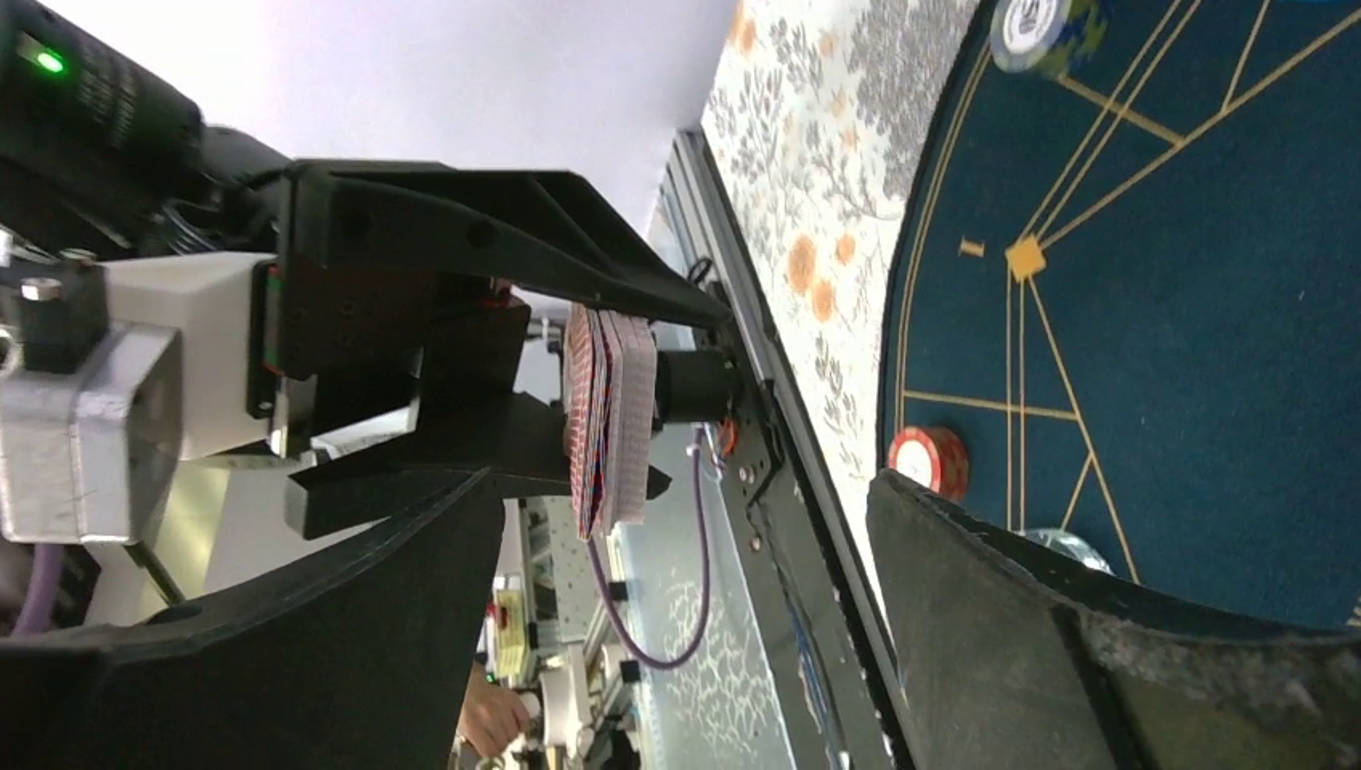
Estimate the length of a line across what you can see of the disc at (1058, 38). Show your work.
Physical size: about 4.0 cm
Opposite edges: (991, 38), (1101, 38)
Size in the image = 1101 - 991 = 110 px
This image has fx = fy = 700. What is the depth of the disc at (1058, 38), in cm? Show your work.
Depth = focal length * physical size / size in the image = 700 * 4.0 / 110 = 25.5 cm
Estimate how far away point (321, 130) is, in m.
0.652
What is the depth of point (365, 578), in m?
0.085
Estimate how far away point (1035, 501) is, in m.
0.286
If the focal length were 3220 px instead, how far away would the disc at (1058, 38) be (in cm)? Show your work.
Depth = focal length * physical size / size in the image = 3220 * 4.0 / 110 = 117.1 cm
